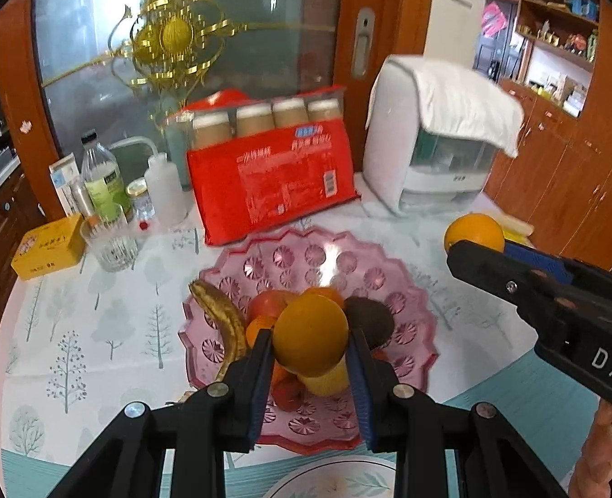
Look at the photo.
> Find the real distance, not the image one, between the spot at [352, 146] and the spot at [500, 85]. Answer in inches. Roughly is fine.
75 inches
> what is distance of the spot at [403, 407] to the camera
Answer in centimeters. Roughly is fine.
7 centimeters
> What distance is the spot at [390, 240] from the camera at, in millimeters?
471 millimeters
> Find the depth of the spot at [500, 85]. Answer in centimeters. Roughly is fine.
145 centimeters
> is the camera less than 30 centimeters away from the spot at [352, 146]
No
